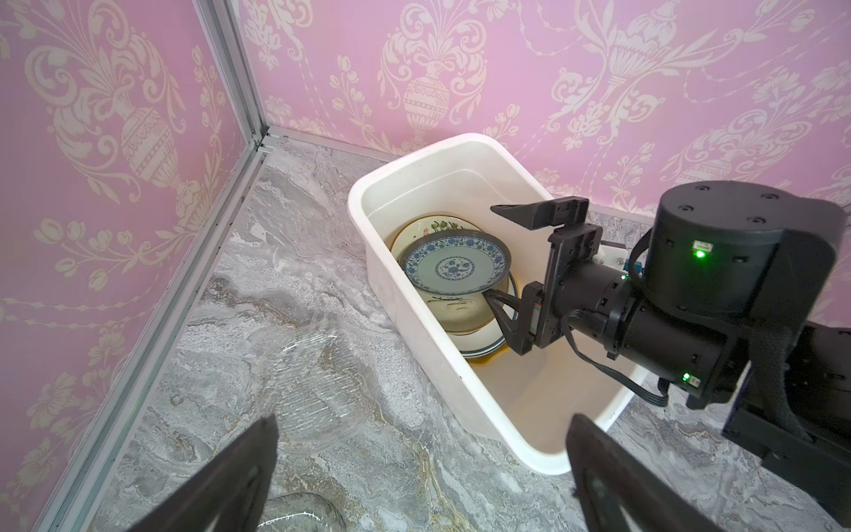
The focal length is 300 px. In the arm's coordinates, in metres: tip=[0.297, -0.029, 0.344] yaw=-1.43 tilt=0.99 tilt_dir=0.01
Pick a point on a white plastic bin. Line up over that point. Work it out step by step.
White plastic bin: at (415, 156)
Where the gripper would land: (366, 441)
Gap right in the picture ≈ 0.026 m
Gap up in the picture ≈ 0.284 m
Picture right, in the arm's axes = (cos(yaw), sin(yaw)) = (cos(-1.43), sin(-1.43)) = (0.140, -0.990)
Picture up, in the arm's axes = (-sin(yaw), cos(yaw)) = (0.990, 0.140)
Move = gap right × picture right + gap up × picture up = 0.026 × (0.140, -0.990) + 0.284 × (0.990, 0.140) = (0.285, 0.014) m
Target = tip + move = (0.297, -0.029) + (0.285, 0.014) = (0.582, -0.015) m
Distance to move = √(0.285² + 0.014²) = 0.285 m
Lined up already (within 0.02 m)? 0.285 ≥ 0.02, so no
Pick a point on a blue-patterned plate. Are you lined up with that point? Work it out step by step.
Blue-patterned plate: at (455, 267)
Where the gripper would land: (366, 441)
Gap right in the picture ≈ 0.111 m
Gap up in the picture ≈ 0.210 m
Picture right, in the arm's axes = (cos(yaw), sin(yaw)) = (cos(-1.43), sin(-1.43)) = (0.140, -0.990)
Picture up, in the arm's axes = (-sin(yaw), cos(yaw)) = (0.990, 0.140)
Move = gap right × picture right + gap up × picture up = 0.111 × (0.140, -0.990) + 0.210 × (0.990, 0.140) = (0.223, -0.080) m
Target = tip + move = (0.297, -0.029) + (0.223, -0.080) = (0.520, -0.109) m
Distance to move = √(0.223² + (-0.080)²) = 0.237 m
Lined up (within 0.02 m)? 0.237 ≥ 0.02, so no
